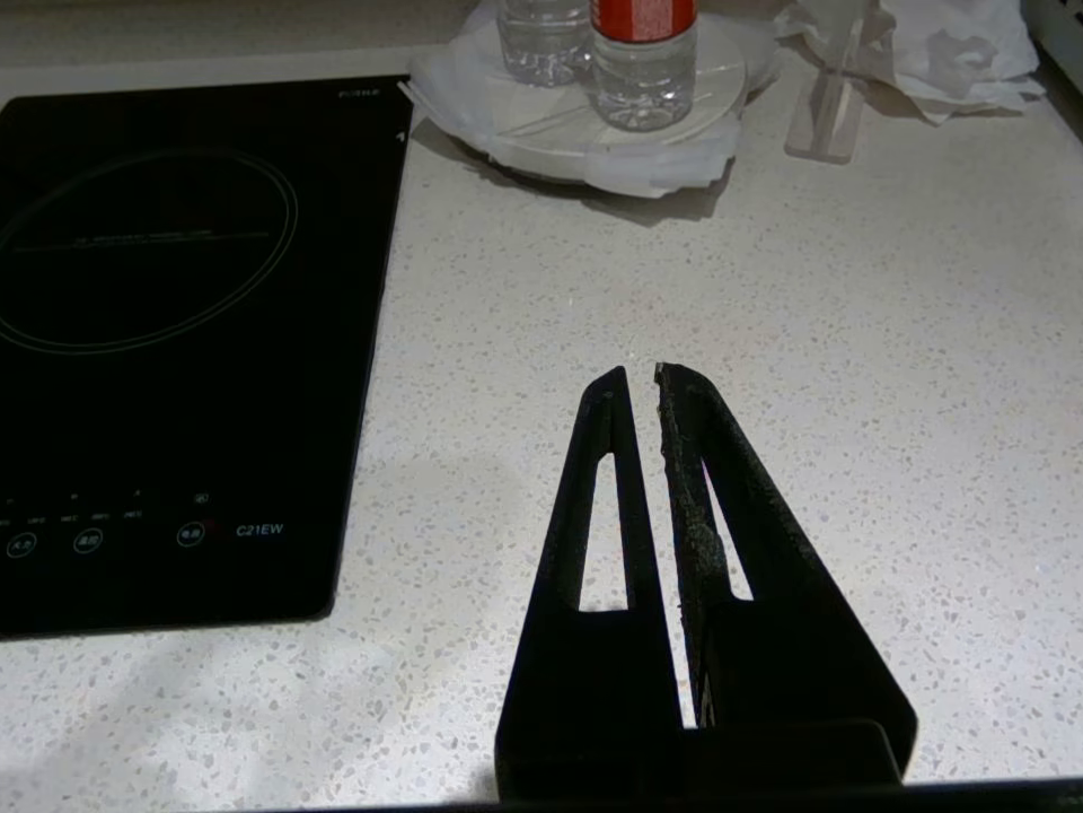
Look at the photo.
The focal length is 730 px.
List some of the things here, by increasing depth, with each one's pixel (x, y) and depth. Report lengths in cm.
clear plastic bottle: [644, 51], 42.5 cm
white plate: [547, 132], 46.8 cm
crumpled white tissue: [447, 85], 48.5 cm
crumpled white tissue: [948, 58], 50.9 cm

